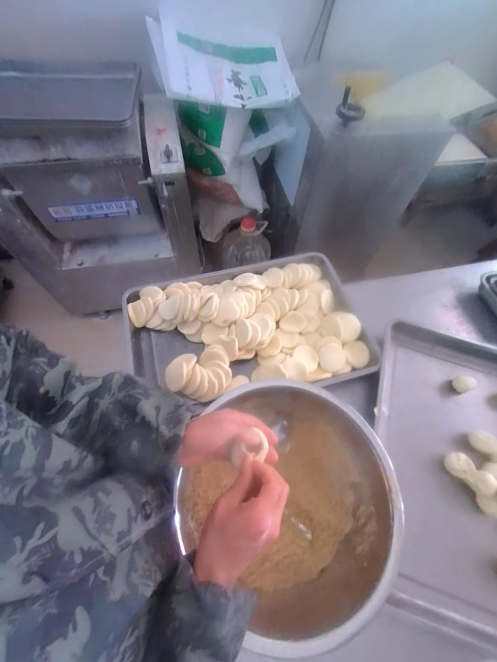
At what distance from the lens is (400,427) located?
687 mm

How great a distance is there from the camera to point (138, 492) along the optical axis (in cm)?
32.2

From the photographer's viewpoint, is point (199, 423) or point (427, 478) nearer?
point (199, 423)

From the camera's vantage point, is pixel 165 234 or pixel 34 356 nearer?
pixel 34 356

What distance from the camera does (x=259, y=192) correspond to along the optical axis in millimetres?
1657

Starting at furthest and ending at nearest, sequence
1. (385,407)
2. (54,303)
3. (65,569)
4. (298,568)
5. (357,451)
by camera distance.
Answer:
(54,303) → (385,407) → (357,451) → (298,568) → (65,569)

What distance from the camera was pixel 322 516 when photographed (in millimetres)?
533

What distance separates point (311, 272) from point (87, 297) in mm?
1283

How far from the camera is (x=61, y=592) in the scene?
19.6cm

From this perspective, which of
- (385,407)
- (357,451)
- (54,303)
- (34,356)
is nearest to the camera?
(34,356)

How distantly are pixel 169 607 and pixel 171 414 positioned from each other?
0.623 ft

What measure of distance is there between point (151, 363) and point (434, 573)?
28.74 inches

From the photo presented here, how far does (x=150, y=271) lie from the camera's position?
140.7 cm

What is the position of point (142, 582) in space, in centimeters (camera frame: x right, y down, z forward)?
(-10.3, 24.7, 26.6)

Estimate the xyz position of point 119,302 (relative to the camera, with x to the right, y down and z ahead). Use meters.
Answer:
(-0.751, -0.163, 1.580)

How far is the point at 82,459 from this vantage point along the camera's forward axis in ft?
1.011

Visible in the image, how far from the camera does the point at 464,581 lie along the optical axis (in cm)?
51.2

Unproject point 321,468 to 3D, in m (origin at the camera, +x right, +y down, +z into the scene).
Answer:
(0.153, 0.289, 0.572)

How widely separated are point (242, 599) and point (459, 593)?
490mm

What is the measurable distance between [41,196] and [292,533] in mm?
1339

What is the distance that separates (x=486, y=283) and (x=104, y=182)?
4.439 feet

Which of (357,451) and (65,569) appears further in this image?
(357,451)

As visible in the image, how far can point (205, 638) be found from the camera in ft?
0.864
